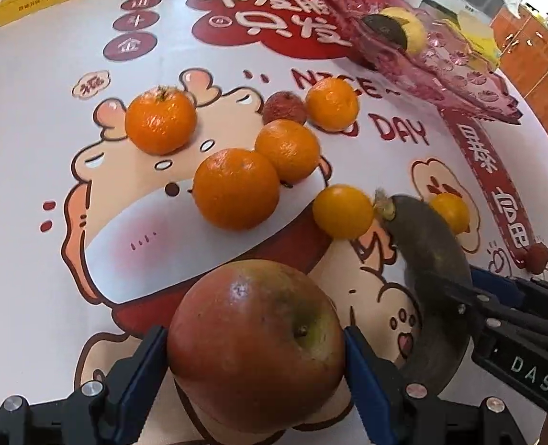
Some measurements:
- Estimate how far from the lens the spot at pixel 387,389 is.
- 3 inches.
- For my depth test, please say which of the spot at pixel 373,62 and the spot at pixel 290,96 is the farther object.
- The spot at pixel 373,62.
- Please give distance of the spot at pixel 373,62 from the spot at pixel 399,232.
- 7 inches.
- which one is more distant the spot at pixel 479,101 or the spot at pixel 27,184
- The spot at pixel 479,101.
- How far does the camera sit from the spot at pixel 160,402?
- 5 inches.
- Please report the distance between the lens and the spot at pixel 399,232.
- 7 inches.
